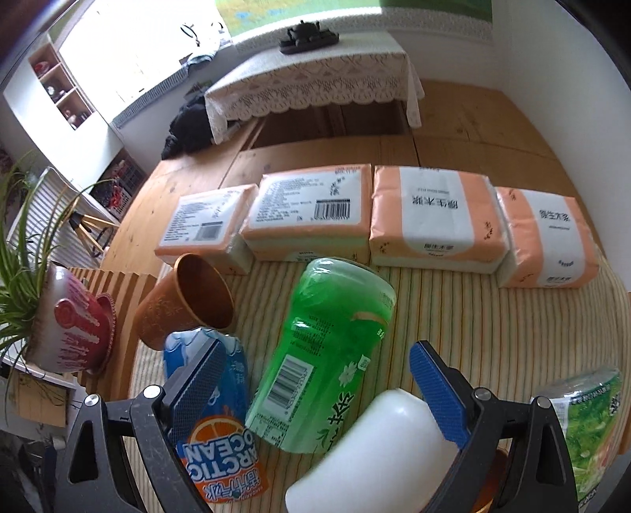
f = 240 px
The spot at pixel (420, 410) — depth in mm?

97 mm

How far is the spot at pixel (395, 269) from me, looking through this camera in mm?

203 mm

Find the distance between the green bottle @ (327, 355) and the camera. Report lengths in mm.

128 mm

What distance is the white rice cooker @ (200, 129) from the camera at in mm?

can't see any white rice cooker

